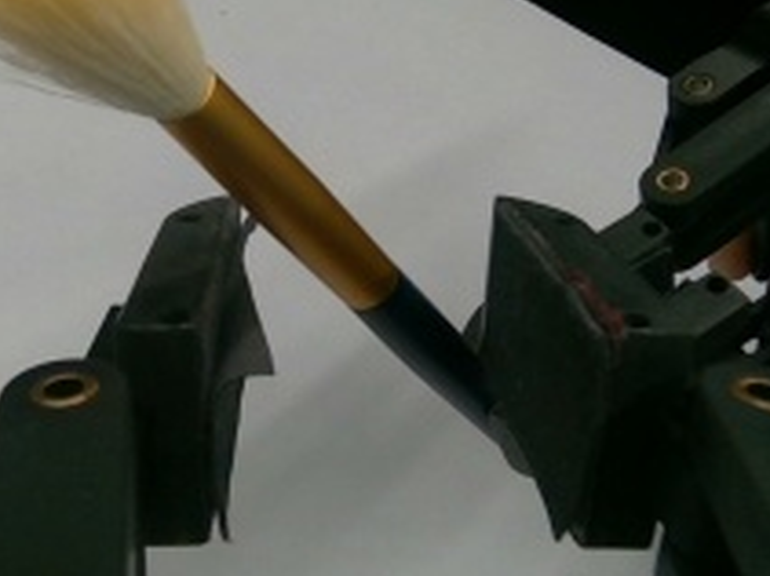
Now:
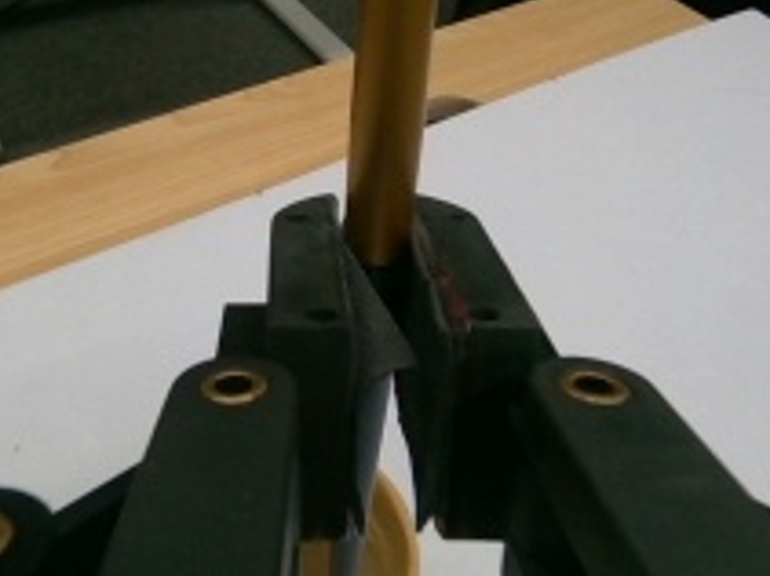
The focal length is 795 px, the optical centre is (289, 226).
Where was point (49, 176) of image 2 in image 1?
out of view
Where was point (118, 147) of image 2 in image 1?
out of view
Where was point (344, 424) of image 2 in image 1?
on the gripper
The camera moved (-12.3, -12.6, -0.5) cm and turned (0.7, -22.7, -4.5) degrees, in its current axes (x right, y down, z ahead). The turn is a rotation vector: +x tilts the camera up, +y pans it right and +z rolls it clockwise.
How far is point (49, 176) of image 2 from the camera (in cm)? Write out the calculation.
Match in image 1: out of view, so can't triangulate
Estimated depth ≈ 41.0 cm
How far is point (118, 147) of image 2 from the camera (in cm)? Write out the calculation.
Match in image 1: out of view, so can't triangulate
Estimated depth ≈ 42.9 cm
